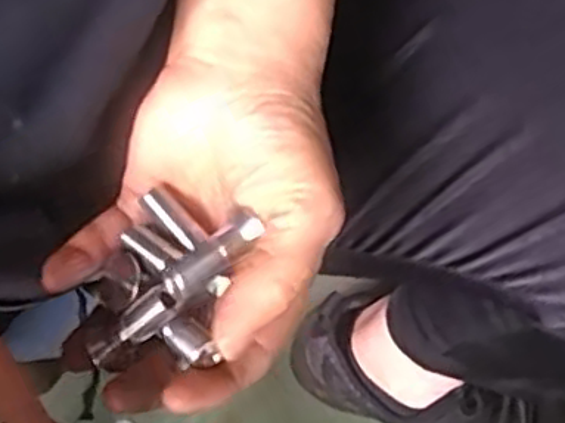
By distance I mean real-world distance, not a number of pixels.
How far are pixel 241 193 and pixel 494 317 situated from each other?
19.8 centimetres

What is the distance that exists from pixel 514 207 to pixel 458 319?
0.135 meters

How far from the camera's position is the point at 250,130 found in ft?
0.934

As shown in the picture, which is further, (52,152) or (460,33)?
(460,33)

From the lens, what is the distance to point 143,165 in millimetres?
311

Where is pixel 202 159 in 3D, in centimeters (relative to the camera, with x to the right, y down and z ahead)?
(-2.8, -1.8, 30.3)

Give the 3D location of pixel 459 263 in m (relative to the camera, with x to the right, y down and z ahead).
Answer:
(0.074, 0.022, 0.372)

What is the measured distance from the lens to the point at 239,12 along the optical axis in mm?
298

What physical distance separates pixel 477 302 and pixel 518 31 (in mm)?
148

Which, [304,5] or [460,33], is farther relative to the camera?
[460,33]

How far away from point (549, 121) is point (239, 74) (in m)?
0.125

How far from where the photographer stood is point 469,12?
0.366 m

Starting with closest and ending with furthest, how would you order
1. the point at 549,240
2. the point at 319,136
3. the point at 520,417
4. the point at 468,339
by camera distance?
1. the point at 319,136
2. the point at 549,240
3. the point at 468,339
4. the point at 520,417

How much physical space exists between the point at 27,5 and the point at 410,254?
20.4 centimetres

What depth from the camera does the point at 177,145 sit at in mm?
301

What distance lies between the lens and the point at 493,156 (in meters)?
0.355

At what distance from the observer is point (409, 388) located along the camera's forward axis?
0.574 metres

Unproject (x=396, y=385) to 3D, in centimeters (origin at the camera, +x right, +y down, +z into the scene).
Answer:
(7.5, 11.5, 58.2)

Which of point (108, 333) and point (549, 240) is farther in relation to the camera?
point (549, 240)

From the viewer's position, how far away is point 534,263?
13.69 inches

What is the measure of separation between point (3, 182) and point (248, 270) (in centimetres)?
10.4

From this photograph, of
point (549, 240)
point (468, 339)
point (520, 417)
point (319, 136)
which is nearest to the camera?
point (319, 136)

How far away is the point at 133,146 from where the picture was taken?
0.313 metres
